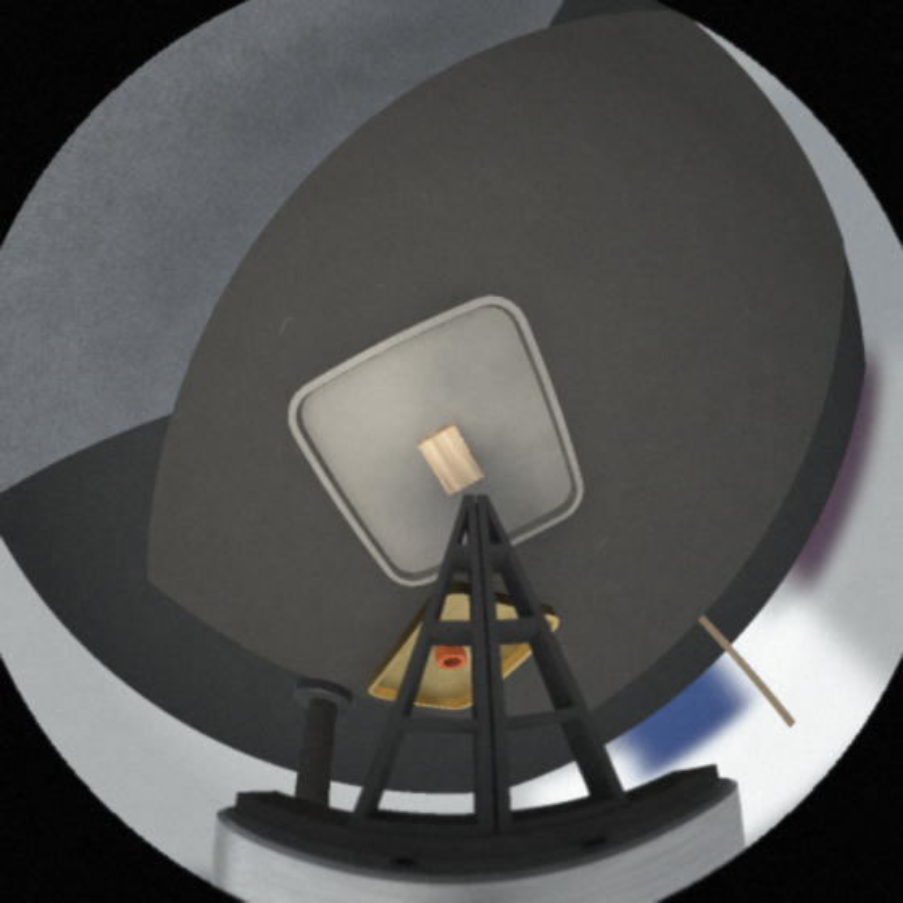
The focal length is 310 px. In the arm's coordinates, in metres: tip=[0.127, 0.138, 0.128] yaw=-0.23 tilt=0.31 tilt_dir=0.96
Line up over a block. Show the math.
Block: at (450, 458)
Where the gripper would land: (447, 437)
Error right in the picture ≈ 0.002 m
Error up in the picture ≈ -0.015 m
Picture right, in the arm's axes = (cos(yaw), sin(yaw)) = (cos(-0.23), sin(-0.23)) = (0.974, -0.228)
Picture up, in the arm's axes = (-sin(yaw), cos(yaw)) = (0.228, 0.974)
Move = error right × picture right + error up × picture up = 0.002 × (0.974, -0.228) + (-0.015) × (0.228, 0.974) = (-0.001, -0.015) m
Goal = tip + move = (0.127, 0.138) + (-0.001, -0.015) = (0.126, 0.123) m
Length of the move = √((-0.001)² + (-0.015)²) = 0.015 m
Already lined up (within 0.02 m)? 0.015 < 0.02, so yes
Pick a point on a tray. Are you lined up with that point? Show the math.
Tray: at (415, 400)
Where the gripper would land: (447, 437)
Error right in the picture ≈ -0.022 m
Error up in the picture ≈ 0.024 m
Picture right, in the arm's axes = (cos(yaw), sin(yaw)) = (cos(-0.23), sin(-0.23)) = (0.974, -0.228)
Picture up, in the arm's axes = (-sin(yaw), cos(yaw)) = (0.228, 0.974)
Move = error right × picture right + error up × picture up = -0.022 × (0.974, -0.228) + 0.024 × (0.228, 0.974) = (-0.016, 0.028) m
Goal = tip + move = (0.127, 0.138) + (-0.016, 0.028) = (0.111, 0.166) m
Length of the move = √((-0.016)² + 0.028²) = 0.032 m
Lined up (within 0.02 m)? 0.032 ≥ 0.02, so no
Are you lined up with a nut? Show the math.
Nut: at (450, 652)
Where the gripper would land: (447, 437)
Error right in the picture ≈ 0.008 m
Error up in the picture ≈ -0.243 m
Picture right, in the arm's axes = (cos(yaw), sin(yaw)) = (cos(-0.23), sin(-0.23)) = (0.974, -0.228)
Picture up, in the arm's axes = (-sin(yaw), cos(yaw)) = (0.228, 0.974)
Move = error right × picture right + error up × picture up = 0.008 × (0.974, -0.228) + (-0.243) × (0.228, 0.974) = (-0.048, -0.239) m
Goal = tip + move = (0.127, 0.138) + (-0.048, -0.239) = (0.079, -0.101) m
Length of the move = √((-0.048)² + (-0.239)²) = 0.244 m
Lined up (within 0.02 m)? 0.244 ≥ 0.02, so no
